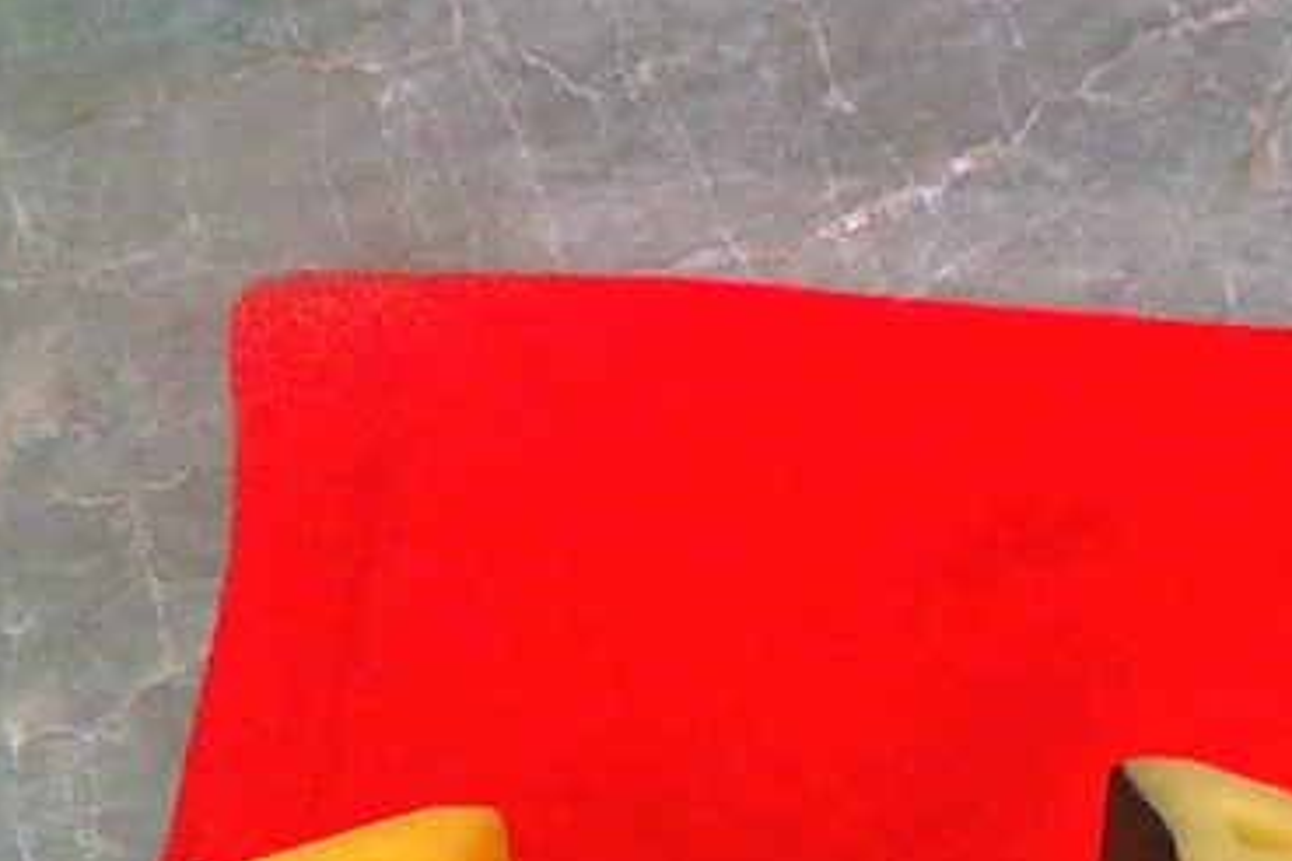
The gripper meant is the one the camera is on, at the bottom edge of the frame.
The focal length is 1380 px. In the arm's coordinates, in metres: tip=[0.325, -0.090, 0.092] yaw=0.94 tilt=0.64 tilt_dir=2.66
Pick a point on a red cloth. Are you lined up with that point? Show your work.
Red cloth: pixel (782, 596)
Spot straight below the gripper: (881, 722)
Gap right in the image ≈ -0.011 m
Gap up in the image ≈ 0.015 m
Image right, in the arm's axes = (cos(yaw), sin(yaw)) = (cos(0.94), sin(0.94)) = (0.590, 0.808)
Image up, in the arm's axes = (-sin(yaw), cos(yaw)) = (-0.808, 0.590)
Move = gap right × image right + gap up × image up = -0.011 × (0.590, 0.808) + 0.015 × (-0.808, 0.590) = (-0.019, 0.000) m
Target = tip + move = (0.325, -0.090) + (-0.019, 0.000) = (0.306, -0.090) m
Length of the move = √((-0.019)² + 0.000²) = 0.019 m
Lined up (within 0.02 m)? 0.019 < 0.02, so yes
